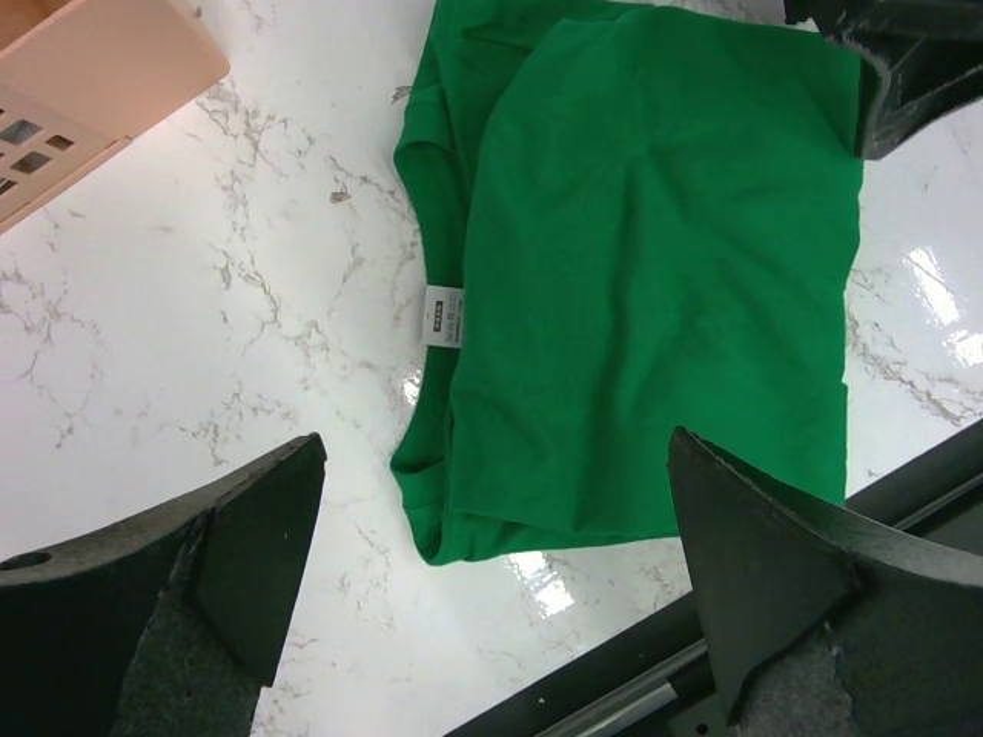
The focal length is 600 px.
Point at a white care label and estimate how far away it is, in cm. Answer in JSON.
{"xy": [446, 300], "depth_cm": 31.0}
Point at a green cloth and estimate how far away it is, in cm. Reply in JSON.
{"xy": [630, 175], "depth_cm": 29.5}
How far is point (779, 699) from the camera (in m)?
0.090
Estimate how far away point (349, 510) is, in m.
0.324
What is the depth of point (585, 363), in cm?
29.4
